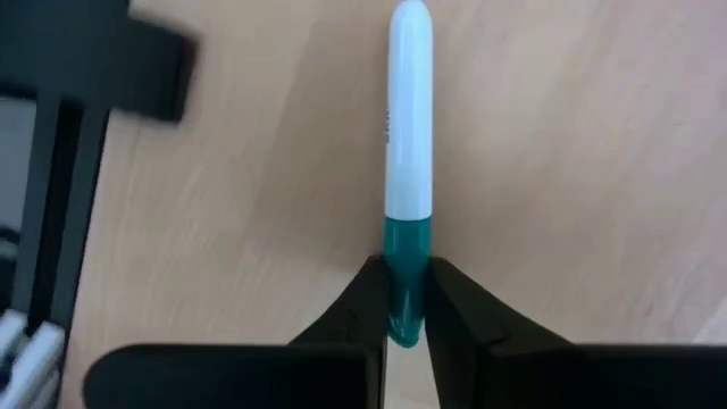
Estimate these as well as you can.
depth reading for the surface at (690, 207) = 3.3 inches.
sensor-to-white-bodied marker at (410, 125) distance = 2.9 inches.
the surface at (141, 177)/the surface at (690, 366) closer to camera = The surface at (690, 366).
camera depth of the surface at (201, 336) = 3.7 inches.
